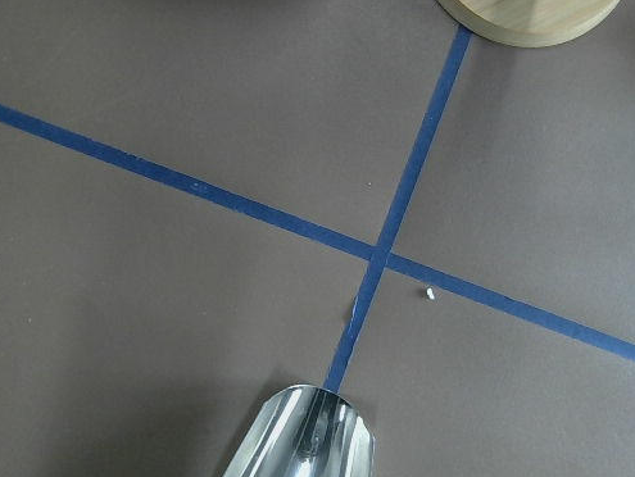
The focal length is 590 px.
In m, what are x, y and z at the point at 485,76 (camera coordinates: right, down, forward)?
(0.108, -0.105, 0.379)

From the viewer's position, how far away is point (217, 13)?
0.37 metres

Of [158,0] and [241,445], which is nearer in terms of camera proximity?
[241,445]

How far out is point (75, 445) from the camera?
0.36 m

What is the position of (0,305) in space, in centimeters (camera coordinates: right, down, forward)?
(-18.9, 4.0, 36.1)

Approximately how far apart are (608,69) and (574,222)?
0.340 feet

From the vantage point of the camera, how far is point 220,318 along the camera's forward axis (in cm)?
36.6

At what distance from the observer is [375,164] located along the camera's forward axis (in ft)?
1.23

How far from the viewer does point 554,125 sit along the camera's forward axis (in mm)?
379

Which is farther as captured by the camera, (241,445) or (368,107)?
(368,107)

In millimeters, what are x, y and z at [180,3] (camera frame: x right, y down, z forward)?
(-85, -146, 372)

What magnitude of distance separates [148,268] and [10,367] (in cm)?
9.9

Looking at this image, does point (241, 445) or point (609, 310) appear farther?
point (609, 310)

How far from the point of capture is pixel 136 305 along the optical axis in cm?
36.4

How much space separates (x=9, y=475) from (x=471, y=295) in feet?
0.98

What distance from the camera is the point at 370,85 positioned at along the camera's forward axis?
37.5 centimetres

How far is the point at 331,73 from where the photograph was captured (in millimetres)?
375

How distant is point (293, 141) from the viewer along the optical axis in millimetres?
372

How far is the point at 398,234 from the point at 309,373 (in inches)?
4.06

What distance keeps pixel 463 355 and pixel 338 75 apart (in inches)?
7.66

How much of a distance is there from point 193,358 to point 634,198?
11.81 inches
